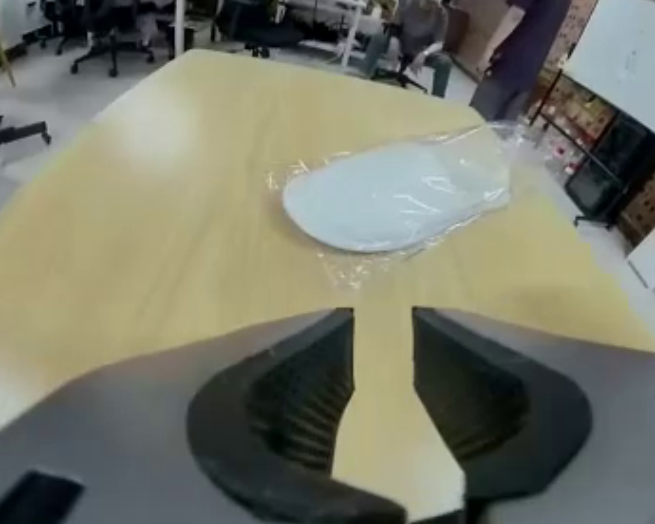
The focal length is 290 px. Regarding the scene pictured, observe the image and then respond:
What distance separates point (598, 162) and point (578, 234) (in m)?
2.175

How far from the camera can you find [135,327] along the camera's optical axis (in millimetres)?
167

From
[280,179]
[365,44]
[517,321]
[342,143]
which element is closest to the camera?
[517,321]

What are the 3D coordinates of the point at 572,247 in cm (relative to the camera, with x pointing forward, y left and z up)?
(27.4, -28.9, -0.2)

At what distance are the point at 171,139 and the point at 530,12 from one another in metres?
1.601

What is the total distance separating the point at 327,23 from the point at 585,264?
11.598 feet

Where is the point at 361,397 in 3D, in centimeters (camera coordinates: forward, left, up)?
(16.9, -1.8, -8.0)

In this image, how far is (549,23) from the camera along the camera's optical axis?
0.785 m

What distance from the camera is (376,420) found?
16.1 centimetres

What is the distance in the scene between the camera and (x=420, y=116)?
1.380 ft

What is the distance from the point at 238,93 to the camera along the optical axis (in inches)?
13.94

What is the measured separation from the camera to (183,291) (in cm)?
18.7

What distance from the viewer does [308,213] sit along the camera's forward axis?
9.16 inches

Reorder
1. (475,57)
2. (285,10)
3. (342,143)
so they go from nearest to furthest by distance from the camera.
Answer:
(342,143), (285,10), (475,57)

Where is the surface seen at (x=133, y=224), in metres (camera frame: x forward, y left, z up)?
(0.206, 0.148, 0.020)

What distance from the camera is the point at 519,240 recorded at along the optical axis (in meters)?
0.269

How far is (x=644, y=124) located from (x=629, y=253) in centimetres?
100.4

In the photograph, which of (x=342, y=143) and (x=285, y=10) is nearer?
(x=342, y=143)

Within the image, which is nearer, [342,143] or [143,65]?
[342,143]

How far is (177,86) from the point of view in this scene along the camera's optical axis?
1.104 ft

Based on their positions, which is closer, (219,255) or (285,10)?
(219,255)

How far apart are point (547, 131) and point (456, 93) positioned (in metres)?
1.272

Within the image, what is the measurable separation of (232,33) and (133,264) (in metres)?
2.005
